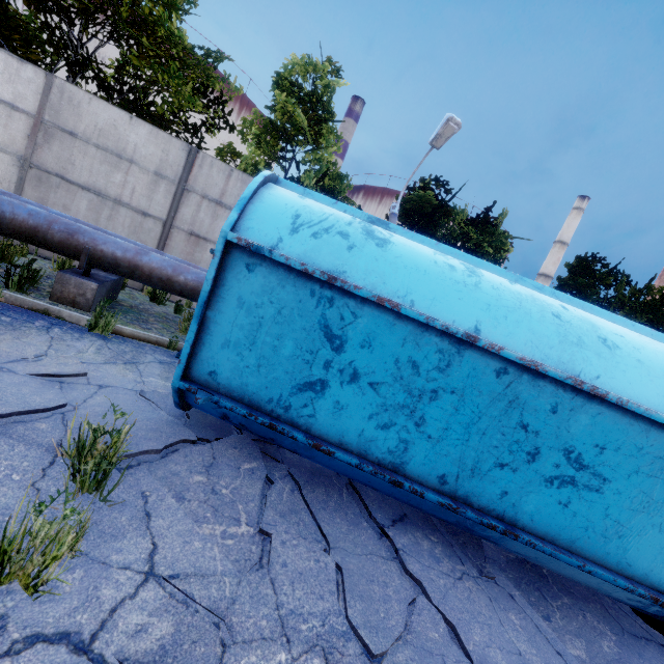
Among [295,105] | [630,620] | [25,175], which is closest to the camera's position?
[630,620]

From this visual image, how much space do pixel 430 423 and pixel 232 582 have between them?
175 centimetres

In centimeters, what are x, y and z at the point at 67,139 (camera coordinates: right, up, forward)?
(-568, 414, 714)

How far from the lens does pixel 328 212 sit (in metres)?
3.10

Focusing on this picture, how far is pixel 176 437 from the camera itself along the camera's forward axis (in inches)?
122

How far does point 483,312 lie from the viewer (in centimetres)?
266

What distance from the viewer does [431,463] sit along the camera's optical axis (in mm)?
2777

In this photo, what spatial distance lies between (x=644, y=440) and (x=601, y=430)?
32 centimetres

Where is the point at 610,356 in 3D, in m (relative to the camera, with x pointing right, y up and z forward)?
(2.21, -0.19, 2.64)

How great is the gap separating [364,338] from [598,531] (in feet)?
8.05

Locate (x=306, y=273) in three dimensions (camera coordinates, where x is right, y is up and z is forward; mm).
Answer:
(-203, 469, 2654)

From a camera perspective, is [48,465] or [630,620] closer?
[48,465]

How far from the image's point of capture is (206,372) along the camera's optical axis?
2.91m

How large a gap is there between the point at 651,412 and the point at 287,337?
109 inches

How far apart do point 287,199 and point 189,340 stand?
5.00 ft

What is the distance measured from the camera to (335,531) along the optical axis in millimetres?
2824

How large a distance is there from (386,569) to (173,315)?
21.8ft

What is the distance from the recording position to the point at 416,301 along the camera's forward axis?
2.62 meters

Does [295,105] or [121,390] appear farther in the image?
[295,105]

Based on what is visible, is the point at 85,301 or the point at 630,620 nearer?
the point at 630,620

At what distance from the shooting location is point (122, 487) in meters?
2.38

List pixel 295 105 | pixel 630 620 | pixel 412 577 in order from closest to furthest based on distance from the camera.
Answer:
pixel 412 577
pixel 630 620
pixel 295 105

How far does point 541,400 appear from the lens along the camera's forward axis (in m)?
2.58
